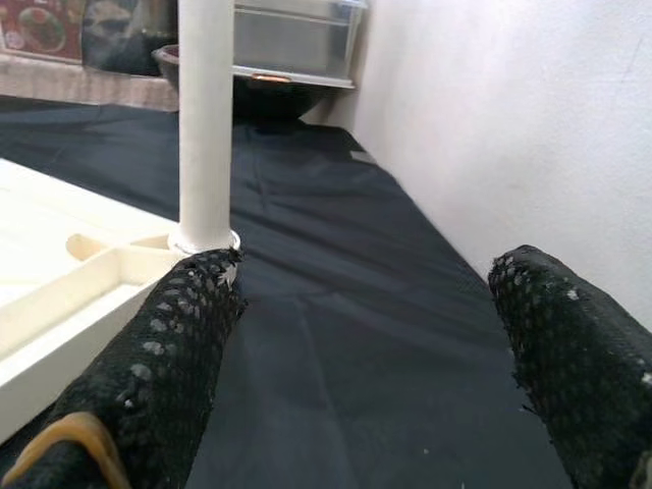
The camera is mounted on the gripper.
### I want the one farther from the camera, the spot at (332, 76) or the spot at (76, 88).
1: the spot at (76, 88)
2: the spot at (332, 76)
1

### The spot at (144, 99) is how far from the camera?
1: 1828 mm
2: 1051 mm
2

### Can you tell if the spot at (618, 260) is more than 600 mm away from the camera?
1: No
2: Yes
1

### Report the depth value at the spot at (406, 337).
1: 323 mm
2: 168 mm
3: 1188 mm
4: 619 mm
1

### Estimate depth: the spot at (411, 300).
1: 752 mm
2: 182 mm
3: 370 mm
3

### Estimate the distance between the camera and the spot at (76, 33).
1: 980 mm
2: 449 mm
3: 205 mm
1

